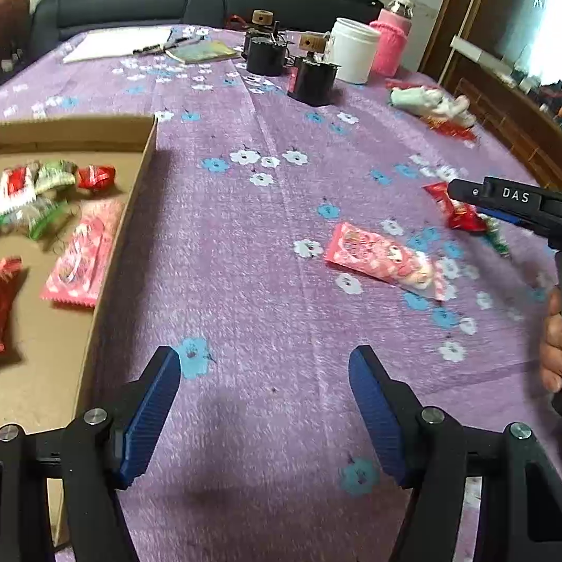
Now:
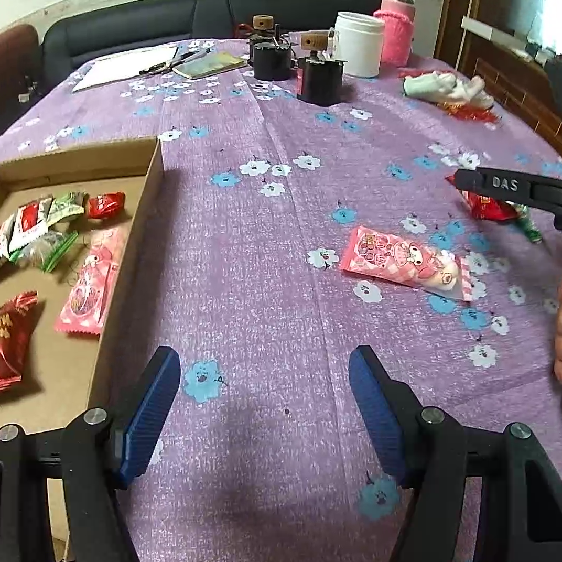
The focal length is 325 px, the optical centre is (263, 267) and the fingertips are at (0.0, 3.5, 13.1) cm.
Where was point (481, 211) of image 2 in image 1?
[455, 221]
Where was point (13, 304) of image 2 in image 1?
out of view
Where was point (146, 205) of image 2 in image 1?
[140, 181]
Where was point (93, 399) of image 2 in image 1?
[84, 383]
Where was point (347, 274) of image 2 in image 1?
[331, 265]
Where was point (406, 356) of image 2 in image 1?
[382, 345]
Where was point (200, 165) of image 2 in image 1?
[191, 148]
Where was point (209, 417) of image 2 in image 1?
[198, 393]
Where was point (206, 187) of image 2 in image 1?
[196, 170]
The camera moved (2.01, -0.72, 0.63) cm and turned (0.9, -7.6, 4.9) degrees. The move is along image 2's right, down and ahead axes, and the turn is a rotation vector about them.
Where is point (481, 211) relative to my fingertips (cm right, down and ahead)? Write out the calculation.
Same point in image 1: (455, 221)
Lens distortion: too large to triangulate
Depth ≈ 24.0 cm
Right of the camera ≈ 19.6 cm
Down from the camera ≈ -5.0 cm
From the fingertips = (right, down, depth) − fingertips = (19.6, -5.0, 24.0) − (0.0, 3.5, 13.1) = (19.6, -8.5, 10.9) cm
Between the fingers? no
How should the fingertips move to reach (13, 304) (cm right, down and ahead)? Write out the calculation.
Same point in image 1: out of view, so can't triangulate
Depth ≈ 16.5 cm
Right of the camera ≈ -16.4 cm
Down from the camera ≈ 2.5 cm
From the fingertips = (right, down, depth) − fingertips = (-16.4, 2.5, 16.5) − (0.0, 3.5, 13.1) = (-16.4, -1.0, 3.4) cm
Between the fingers? no
